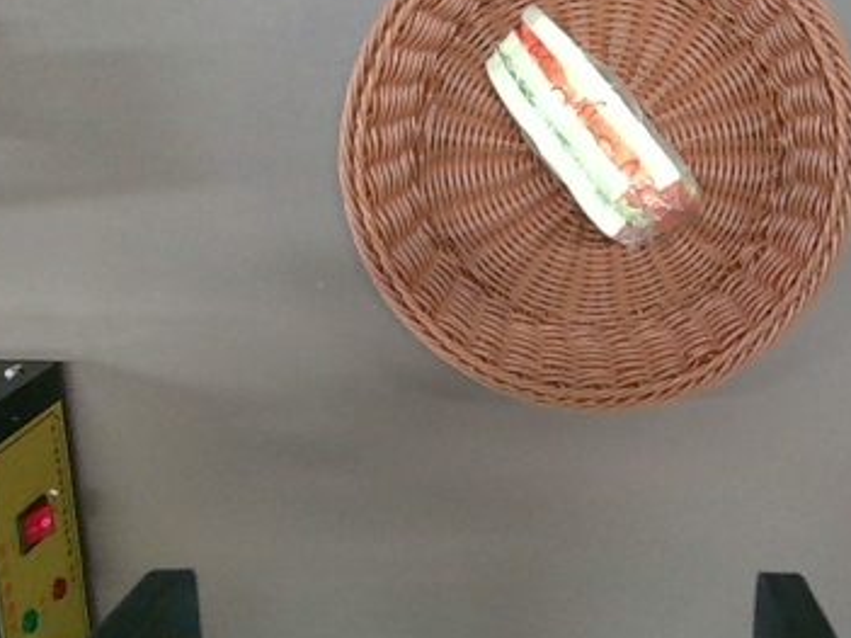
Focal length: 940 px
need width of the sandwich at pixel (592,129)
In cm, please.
The sandwich at pixel (592,129): about 5.2 centimetres.

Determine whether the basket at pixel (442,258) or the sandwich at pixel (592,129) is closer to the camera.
I'd say the sandwich.

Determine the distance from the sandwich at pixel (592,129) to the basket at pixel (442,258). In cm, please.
About 14.9 centimetres apart.

